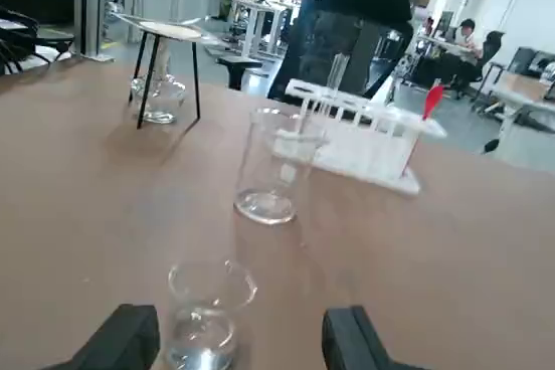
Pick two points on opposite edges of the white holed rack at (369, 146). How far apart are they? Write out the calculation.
Real span ≈ 10.8 cm
Edges: (348, 175), (369, 101)
Apparent span = √((369 − 348)² + (175 − 101)²) = 77 px
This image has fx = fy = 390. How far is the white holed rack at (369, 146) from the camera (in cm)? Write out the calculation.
Distance from the camera = focal length × real span ÷ apparent span = 390 × 10.8 ÷ 77 = 54.7 cm
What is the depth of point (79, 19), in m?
0.751
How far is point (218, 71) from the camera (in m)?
4.117
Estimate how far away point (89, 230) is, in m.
0.325
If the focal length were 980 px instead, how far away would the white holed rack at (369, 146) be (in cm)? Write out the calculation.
Distance from the camera = focal length × real span ÷ apparent span = 980 × 10.8 ÷ 77 = 137.5 cm
